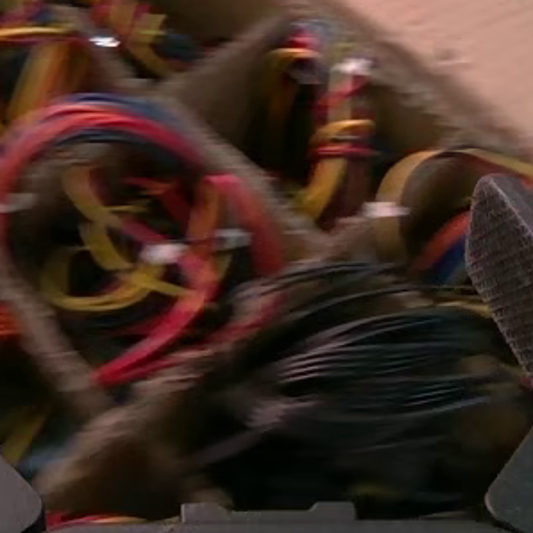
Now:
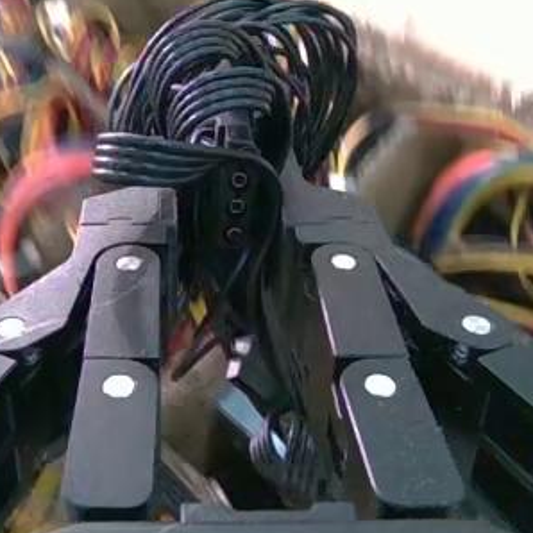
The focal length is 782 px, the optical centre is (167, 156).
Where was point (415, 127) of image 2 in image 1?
[457, 161]
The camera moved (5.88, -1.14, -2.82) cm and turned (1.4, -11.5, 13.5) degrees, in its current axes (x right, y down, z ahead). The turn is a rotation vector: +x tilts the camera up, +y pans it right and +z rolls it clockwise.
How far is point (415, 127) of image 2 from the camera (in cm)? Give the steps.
In image 1: (457, 161)
Lens distortion: small
With the camera's turn undone = (457, 161) rotated by (-1.4, 11.5, -13.5) degrees = (645, 87)
Disparity in x = 645 - 415 = 230 px
Pixels from centre = 645 - 167 = 478 px
Depth = (focal length · move right - pixels from centre · move ahead) / disparity = (782 · 5.88 - 478 · (-2.82)) / 230 = (4598.16 - (-1347.96)) / 230 = 5946.12 / 230 = 25.9 cm
